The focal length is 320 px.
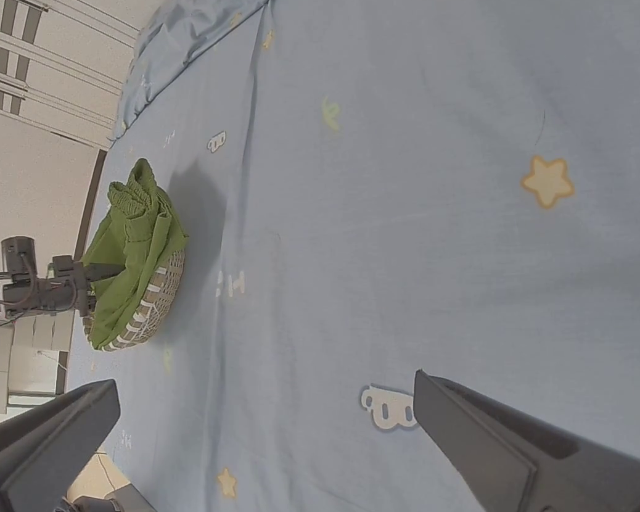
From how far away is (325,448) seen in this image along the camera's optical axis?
26.5 cm

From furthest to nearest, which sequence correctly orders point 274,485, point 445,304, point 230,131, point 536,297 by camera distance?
point 230,131 > point 274,485 > point 445,304 > point 536,297

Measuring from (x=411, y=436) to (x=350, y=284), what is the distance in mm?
133

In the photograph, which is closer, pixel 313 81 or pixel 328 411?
pixel 328 411

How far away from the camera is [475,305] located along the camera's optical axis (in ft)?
0.723

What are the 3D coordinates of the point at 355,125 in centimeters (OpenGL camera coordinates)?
(3.9, 13.2, -31.4)

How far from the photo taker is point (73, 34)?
943 millimetres

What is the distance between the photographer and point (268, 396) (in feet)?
1.034

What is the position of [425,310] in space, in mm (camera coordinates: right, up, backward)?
(80, -41, -242)

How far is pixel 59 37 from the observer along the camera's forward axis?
93.7 cm

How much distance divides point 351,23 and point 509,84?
221 mm

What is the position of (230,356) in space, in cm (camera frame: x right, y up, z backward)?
(-10.3, -12.0, -36.0)

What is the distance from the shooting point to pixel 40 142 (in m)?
1.755

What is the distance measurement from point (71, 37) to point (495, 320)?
69.19 inches

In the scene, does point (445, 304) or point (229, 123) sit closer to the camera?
point (445, 304)

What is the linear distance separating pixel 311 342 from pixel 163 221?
23.6 cm

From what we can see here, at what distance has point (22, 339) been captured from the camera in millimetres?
2130

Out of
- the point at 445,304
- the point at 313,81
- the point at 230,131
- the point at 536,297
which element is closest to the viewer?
the point at 536,297

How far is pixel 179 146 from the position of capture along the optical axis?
1.889ft

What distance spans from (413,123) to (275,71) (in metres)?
0.255

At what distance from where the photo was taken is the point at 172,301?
1.526 ft

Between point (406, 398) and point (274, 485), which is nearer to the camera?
point (406, 398)

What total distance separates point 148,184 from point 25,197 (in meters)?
2.479
